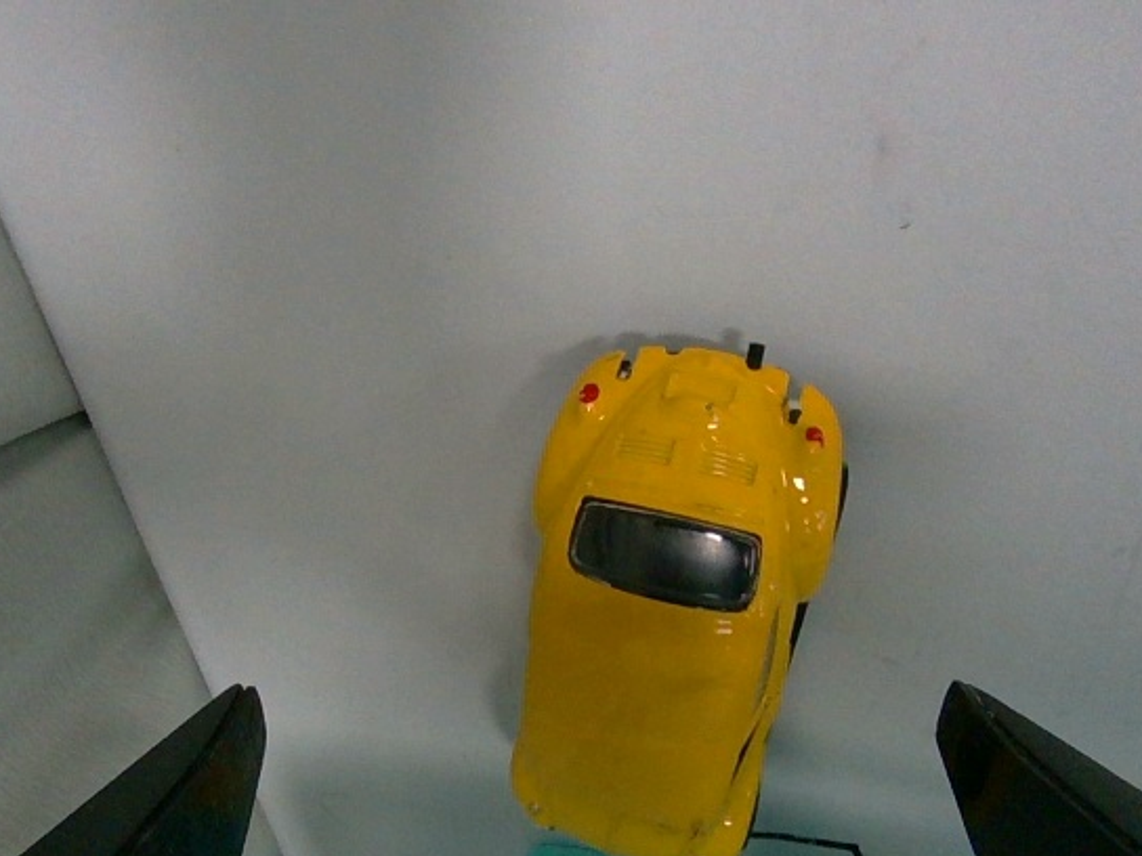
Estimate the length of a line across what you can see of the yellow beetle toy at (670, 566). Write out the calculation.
True size ≈ 8.6 cm
Endpoints: (598, 849), (726, 351)
Size in pixels = √((726 - 598)² + (849 - 351)²) = 514 px
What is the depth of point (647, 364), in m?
0.13
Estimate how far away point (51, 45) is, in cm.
14.7
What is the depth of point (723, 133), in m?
0.12
